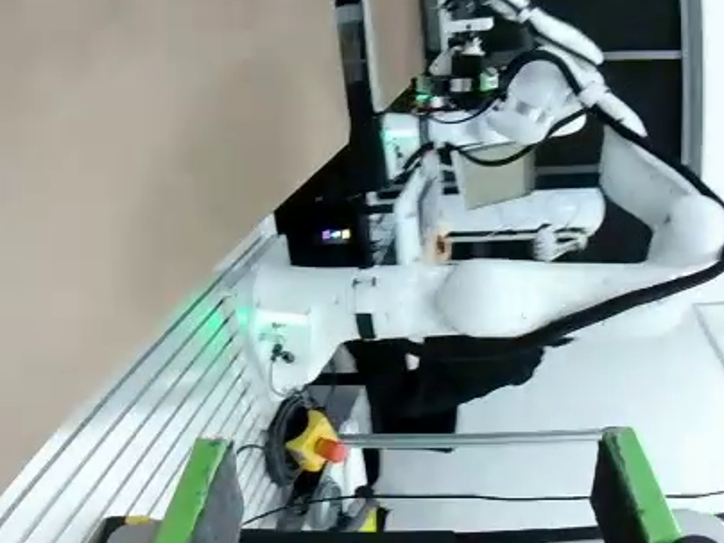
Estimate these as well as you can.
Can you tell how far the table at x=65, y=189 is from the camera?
Maybe 0.370 m.

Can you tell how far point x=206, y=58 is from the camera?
Maybe 0.561 m.

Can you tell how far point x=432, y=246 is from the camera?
Maybe 2.722 m.

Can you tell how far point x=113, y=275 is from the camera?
Maybe 0.419 m.

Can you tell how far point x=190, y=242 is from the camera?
Maybe 0.528 m.

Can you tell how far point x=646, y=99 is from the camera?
Maybe 4.462 m.

